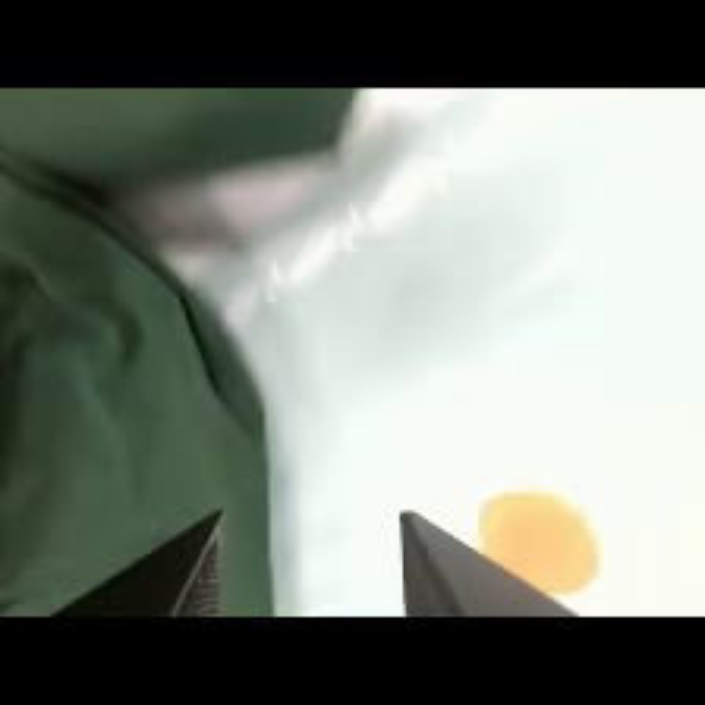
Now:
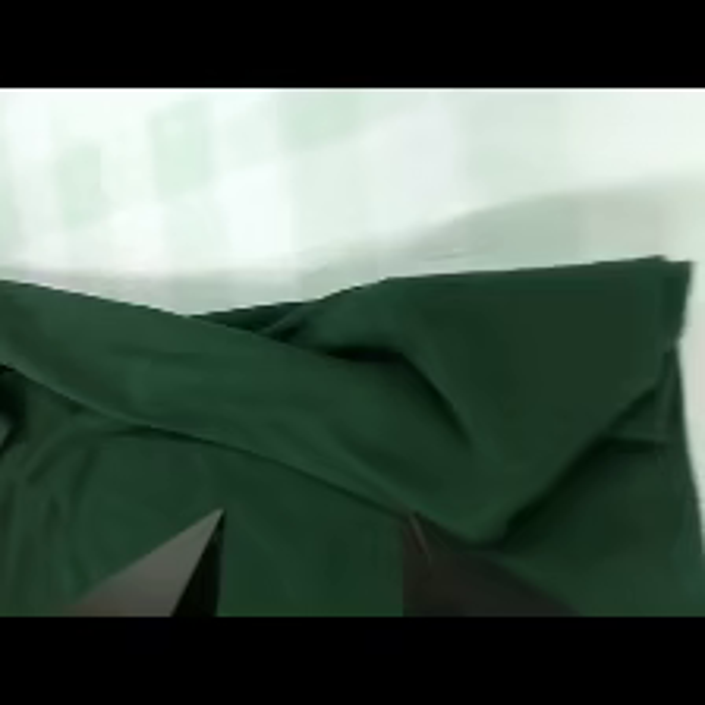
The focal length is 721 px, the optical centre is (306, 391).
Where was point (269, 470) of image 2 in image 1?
out of view
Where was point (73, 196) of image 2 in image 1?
out of view
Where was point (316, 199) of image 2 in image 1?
out of view
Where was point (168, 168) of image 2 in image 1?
out of view
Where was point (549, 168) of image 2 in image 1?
out of view
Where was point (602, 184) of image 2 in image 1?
out of view
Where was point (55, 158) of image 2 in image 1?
out of view
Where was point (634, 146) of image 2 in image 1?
out of view
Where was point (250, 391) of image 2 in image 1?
out of view
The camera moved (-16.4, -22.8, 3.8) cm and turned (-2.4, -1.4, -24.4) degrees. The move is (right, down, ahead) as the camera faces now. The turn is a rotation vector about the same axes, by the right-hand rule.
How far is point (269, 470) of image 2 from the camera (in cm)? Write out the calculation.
In image 1: out of view, so can't triangulate
Depth ≈ 32.8 cm
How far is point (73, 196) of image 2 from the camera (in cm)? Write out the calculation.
In image 1: out of view, so can't triangulate
Depth ≈ 40.7 cm
